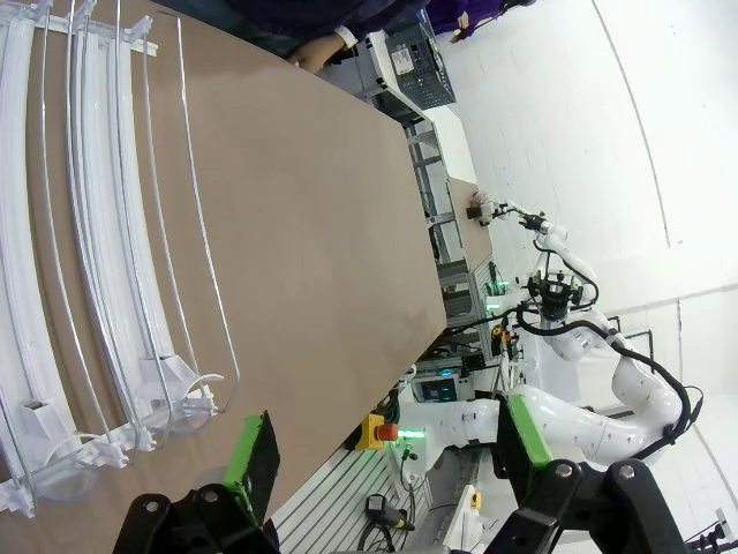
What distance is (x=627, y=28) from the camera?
3.487 meters

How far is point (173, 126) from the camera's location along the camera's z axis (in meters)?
0.380

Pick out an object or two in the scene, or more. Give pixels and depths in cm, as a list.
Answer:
- dispenser (104, 231): 29.2 cm

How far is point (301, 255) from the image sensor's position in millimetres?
565

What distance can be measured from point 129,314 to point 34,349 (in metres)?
0.094

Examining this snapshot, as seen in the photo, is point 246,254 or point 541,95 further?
point 541,95

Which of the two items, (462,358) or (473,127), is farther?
(473,127)

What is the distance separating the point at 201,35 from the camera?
426 millimetres

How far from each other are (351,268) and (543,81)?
4.510 m

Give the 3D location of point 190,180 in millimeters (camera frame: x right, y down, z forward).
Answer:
(-184, -106, 396)

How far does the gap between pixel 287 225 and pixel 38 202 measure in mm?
336

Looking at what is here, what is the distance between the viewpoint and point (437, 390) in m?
3.087

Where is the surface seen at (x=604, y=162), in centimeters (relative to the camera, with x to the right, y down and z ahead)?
(258.0, -133.4, 397.8)

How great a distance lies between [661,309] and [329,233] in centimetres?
475.7

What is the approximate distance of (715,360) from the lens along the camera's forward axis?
3.710 metres

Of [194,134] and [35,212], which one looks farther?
[194,134]

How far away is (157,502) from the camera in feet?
0.281

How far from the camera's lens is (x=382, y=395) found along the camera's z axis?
717 mm
